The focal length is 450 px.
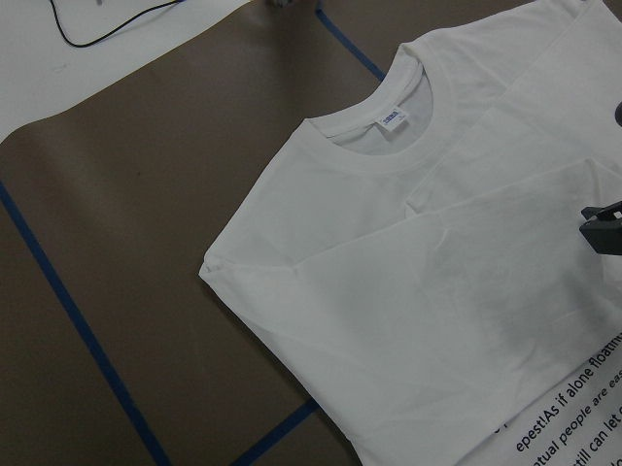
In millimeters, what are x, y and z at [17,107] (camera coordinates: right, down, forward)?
(-404, -177, 620)

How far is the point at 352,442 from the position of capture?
14.63 inches

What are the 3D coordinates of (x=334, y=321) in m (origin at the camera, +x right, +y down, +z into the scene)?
(0.021, 0.078, 0.407)

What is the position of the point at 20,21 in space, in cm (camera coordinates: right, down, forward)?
(-43.8, -32.3, 67.6)

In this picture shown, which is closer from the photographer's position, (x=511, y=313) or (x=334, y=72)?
(x=511, y=313)

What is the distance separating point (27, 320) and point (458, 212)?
0.416m

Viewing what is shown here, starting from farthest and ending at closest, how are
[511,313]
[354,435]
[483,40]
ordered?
1. [483,40]
2. [511,313]
3. [354,435]

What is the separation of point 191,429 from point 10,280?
224 mm

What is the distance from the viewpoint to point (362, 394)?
0.384m

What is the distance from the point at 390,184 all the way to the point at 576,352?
0.742ft

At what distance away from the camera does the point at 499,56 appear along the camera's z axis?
0.517 m

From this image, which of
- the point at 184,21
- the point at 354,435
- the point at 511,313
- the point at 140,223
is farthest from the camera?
the point at 184,21

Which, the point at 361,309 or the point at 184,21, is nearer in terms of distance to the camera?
the point at 361,309

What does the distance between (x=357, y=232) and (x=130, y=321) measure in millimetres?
225

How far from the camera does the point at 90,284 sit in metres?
0.421

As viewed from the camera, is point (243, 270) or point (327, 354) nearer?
point (327, 354)

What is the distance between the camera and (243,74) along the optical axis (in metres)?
0.509

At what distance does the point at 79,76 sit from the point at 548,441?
709mm

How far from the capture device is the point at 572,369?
0.390 metres

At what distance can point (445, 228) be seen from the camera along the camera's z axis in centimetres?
43.9

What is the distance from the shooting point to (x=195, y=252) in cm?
43.3

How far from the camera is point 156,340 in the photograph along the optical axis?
403 mm

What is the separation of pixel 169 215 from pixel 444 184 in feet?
0.908
